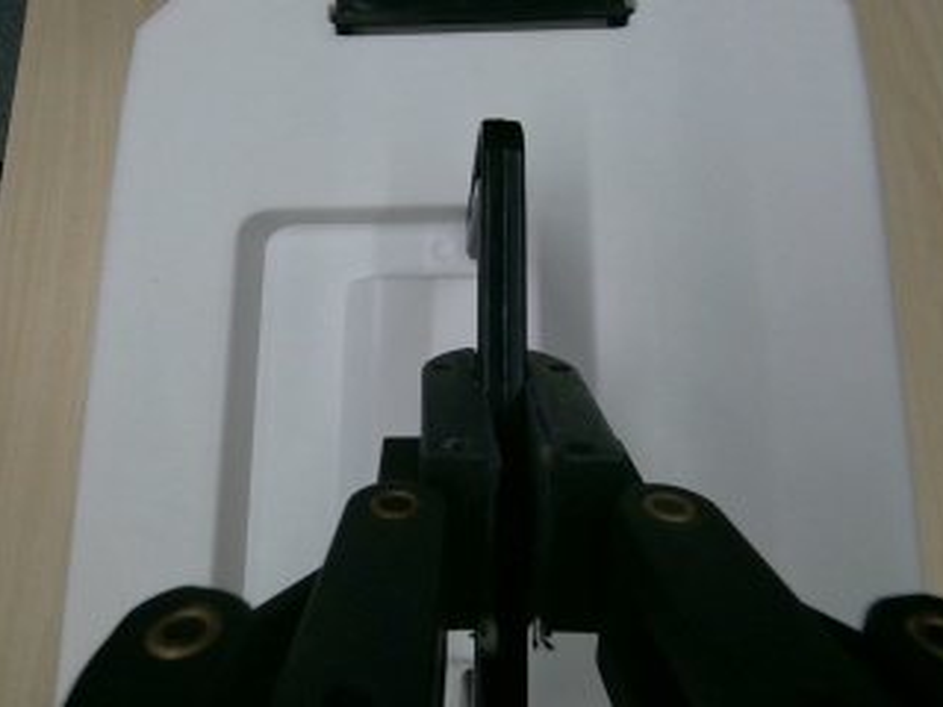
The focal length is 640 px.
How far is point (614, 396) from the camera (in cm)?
12.2
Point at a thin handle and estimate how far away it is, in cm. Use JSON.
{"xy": [499, 222], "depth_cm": 9.3}
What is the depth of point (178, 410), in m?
0.132
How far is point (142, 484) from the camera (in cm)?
12.9
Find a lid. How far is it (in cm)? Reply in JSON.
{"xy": [723, 296], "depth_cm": 12.0}
